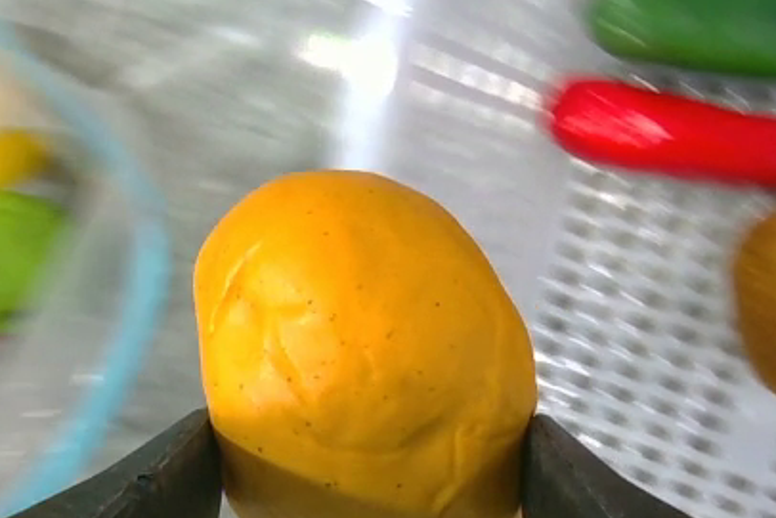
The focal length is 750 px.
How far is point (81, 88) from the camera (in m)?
0.387
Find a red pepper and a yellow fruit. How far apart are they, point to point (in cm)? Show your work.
Red pepper: at (622, 125), depth ≈ 24.5 cm
Yellow fruit: at (367, 360), depth ≈ 11.7 cm
Difference in the image plane ≈ 10.7 cm
Depth difference = 24.5 - 11.7 = 12.8 cm
Straight-line distance = sqrt(difference in the image plane^2 + depth difference^2) = sqrt(10.7^2 + 12.8^2) = 16.7 cm
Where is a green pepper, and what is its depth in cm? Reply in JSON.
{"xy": [660, 10], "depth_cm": 23.2}
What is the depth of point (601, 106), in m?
0.247
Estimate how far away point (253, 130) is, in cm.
34.8
